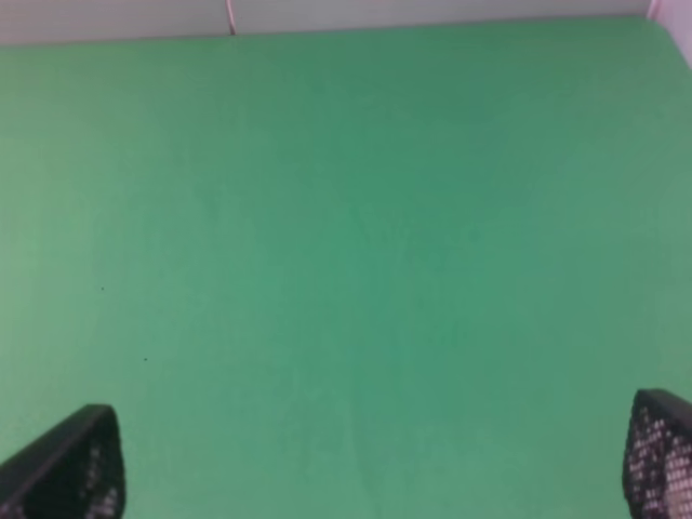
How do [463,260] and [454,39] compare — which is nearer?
[463,260]

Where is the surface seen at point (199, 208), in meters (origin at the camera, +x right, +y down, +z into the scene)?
(-0.114, -0.040, 0.506)

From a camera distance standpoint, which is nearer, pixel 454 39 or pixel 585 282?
pixel 585 282

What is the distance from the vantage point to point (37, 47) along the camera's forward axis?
2.100 feet

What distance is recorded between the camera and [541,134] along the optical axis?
1.852ft

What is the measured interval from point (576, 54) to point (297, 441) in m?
0.47

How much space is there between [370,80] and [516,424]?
35.2 cm

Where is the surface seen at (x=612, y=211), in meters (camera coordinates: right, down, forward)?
(0.202, -0.038, 0.507)

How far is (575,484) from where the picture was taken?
1.217 feet

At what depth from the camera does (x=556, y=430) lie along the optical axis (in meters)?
0.39

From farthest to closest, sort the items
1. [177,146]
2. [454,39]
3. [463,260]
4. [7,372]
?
[454,39] > [177,146] > [463,260] > [7,372]

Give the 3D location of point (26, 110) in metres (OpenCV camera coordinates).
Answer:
(-0.279, -0.130, 0.578)

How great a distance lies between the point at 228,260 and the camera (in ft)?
1.55

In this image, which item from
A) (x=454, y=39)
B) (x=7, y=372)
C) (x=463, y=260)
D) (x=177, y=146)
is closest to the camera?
(x=7, y=372)

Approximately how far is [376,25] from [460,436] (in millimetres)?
441

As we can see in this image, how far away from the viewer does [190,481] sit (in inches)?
14.54

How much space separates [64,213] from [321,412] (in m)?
0.26

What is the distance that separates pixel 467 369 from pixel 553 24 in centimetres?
42.3

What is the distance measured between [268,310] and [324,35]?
0.34 meters

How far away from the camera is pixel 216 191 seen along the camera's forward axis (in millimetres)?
517

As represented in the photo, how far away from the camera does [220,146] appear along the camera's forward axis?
552 mm

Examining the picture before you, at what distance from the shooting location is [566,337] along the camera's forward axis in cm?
43.3

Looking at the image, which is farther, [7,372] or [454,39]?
[454,39]
